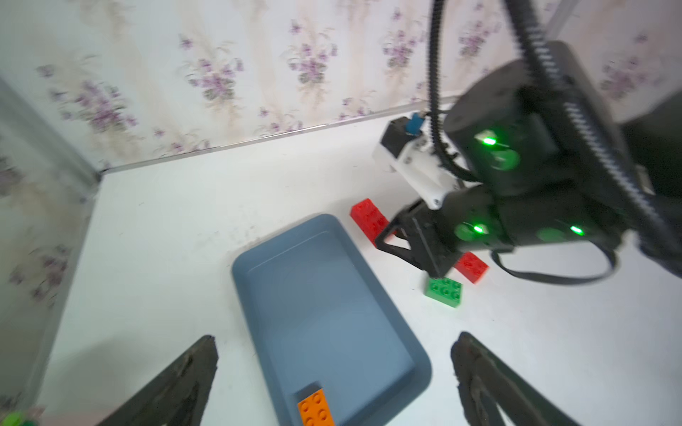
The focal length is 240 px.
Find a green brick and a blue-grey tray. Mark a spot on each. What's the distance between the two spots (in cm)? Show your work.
Green brick: pixel (444, 289), depth: about 36.2 cm
Blue-grey tray: pixel (335, 339), depth: about 34.1 cm
Difference in the image plane: about 17.5 cm
Depth difference = 36.2 - 34.1 = 2.1 cm
Straight-line distance = sqrt(difference in the image plane^2 + depth difference^2) = sqrt(17.5^2 + 2.1^2) = 17.6 cm
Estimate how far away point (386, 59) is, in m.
0.607
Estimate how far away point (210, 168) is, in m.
0.534
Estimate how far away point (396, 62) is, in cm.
61.9
